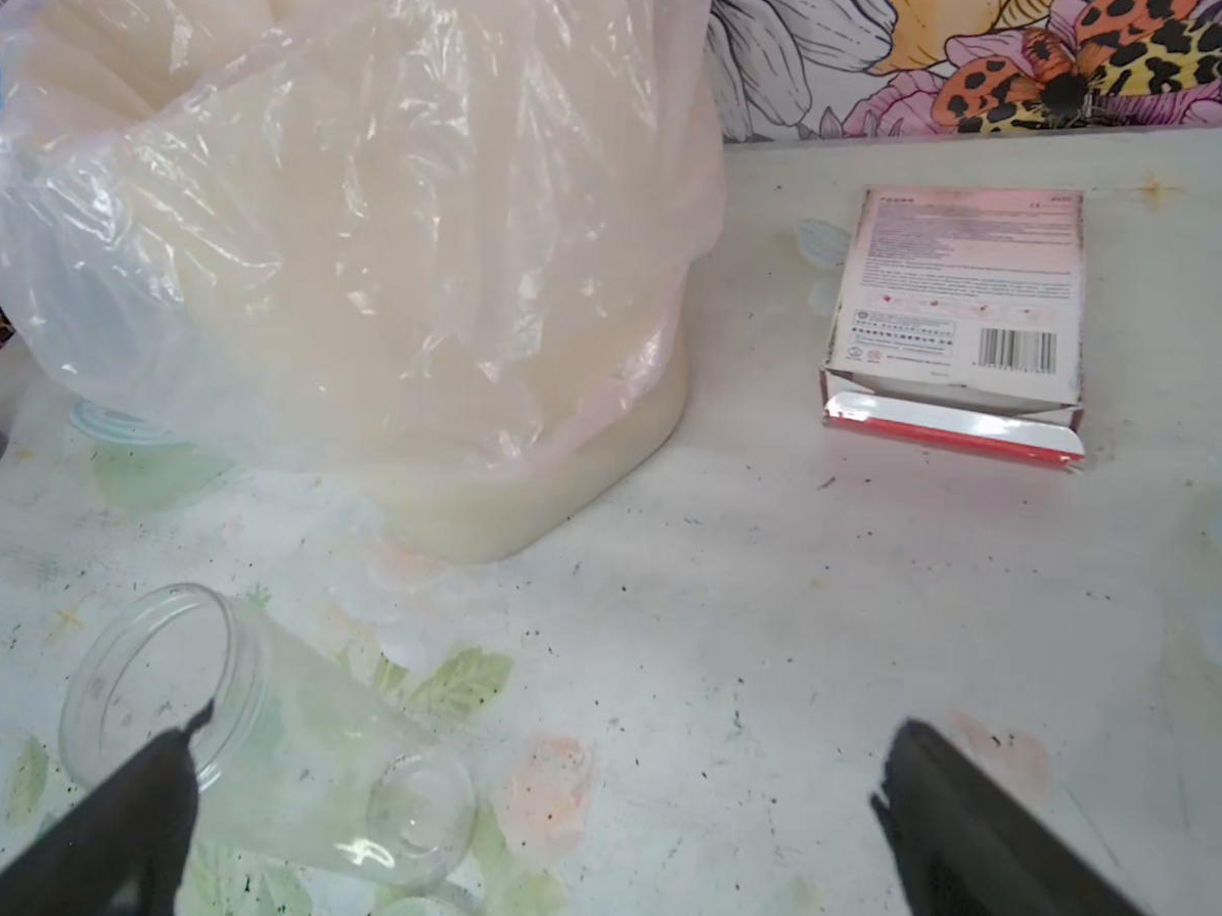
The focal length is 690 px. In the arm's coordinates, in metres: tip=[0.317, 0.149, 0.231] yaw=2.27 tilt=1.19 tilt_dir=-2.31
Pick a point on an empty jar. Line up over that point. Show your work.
Empty jar: pixel (263, 745)
Spot straight below the gripper: (713, 910)
Offset right in the image ≈ -0.101 m
Offset up in the image ≈ 0.024 m
Image right, in the arm's axes = (cos(yaw), sin(yaw)) = (cos(2.27), sin(2.27)) = (-0.644, 0.765)
Image up, in the arm's axes = (-sin(yaw), cos(yaw)) = (-0.765, -0.644)
Move = offset right · image right + offset up · image up = -0.101 · (-0.644, 0.765) + 0.024 · (-0.765, -0.644) = (0.047, -0.093) m
Target = tip + move = (0.317, 0.149) + (0.047, -0.093) = (0.364, 0.056) m
Distance to move = √(0.047² + (-0.093)²) = 0.104 m
Lined up already (within 0.02 m)? 0.104 ≥ 0.02, so no
